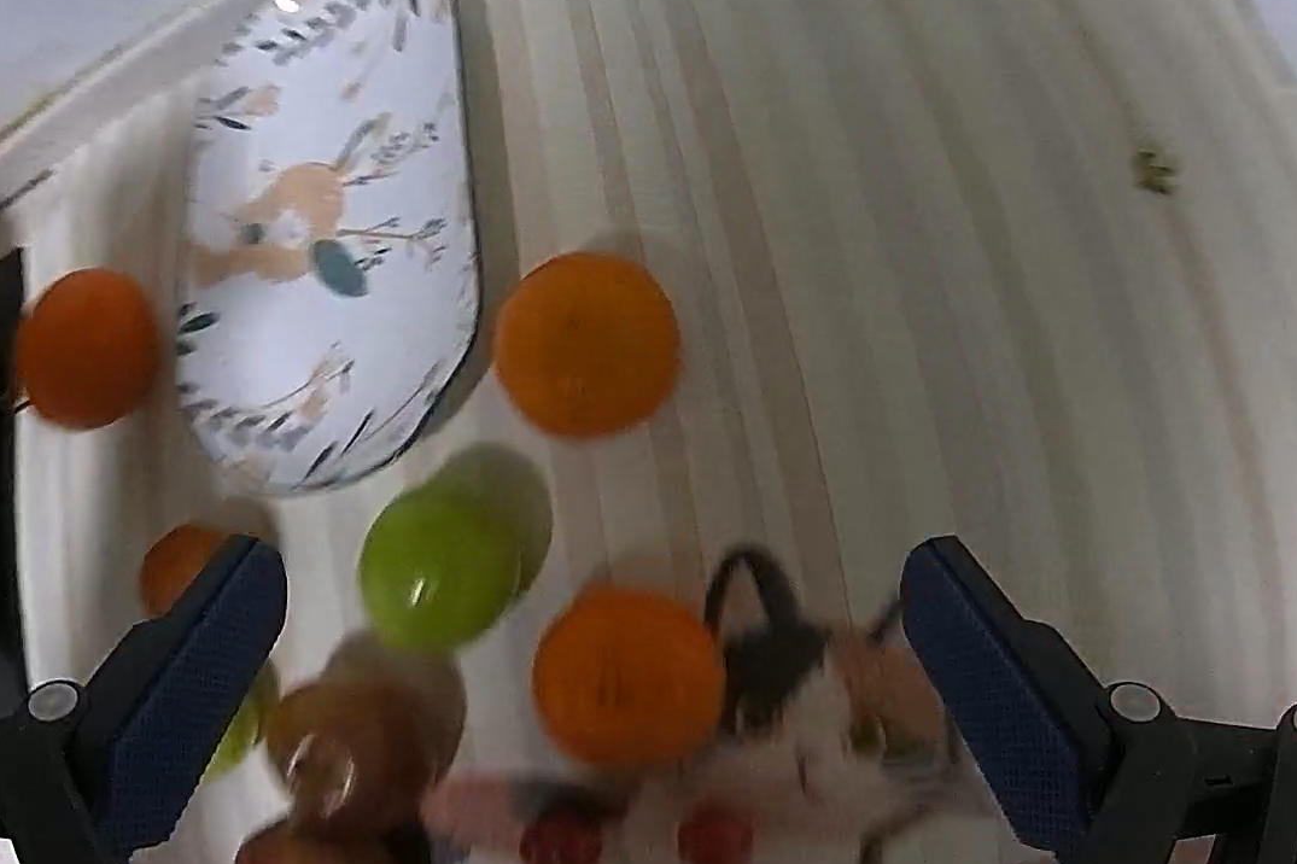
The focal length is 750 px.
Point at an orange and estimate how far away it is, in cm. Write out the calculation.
Location: (585, 333)
Edge pixels: (494, 344), (679, 344)
Span in pixels = 679 - 494 = 185 px
Physical span ≈ 6.4 cm
Distance from the camera = focal length · physical span / span in pixels = 750 · 6.4 / 185 = 25.9 cm
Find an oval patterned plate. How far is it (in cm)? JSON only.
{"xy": [331, 290], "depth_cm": 32.2}
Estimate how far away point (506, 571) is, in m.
0.243
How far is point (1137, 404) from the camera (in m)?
0.224
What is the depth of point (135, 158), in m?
0.403
